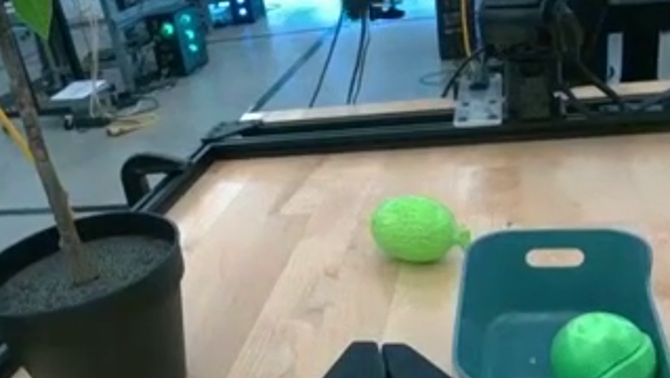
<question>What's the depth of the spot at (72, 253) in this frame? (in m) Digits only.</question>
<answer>0.39</answer>
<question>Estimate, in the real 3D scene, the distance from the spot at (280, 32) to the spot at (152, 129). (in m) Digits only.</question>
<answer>1.99</answer>
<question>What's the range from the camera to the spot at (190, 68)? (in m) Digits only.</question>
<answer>4.92</answer>
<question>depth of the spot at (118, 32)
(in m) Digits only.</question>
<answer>4.65</answer>
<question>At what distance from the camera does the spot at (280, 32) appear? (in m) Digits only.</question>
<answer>5.43</answer>
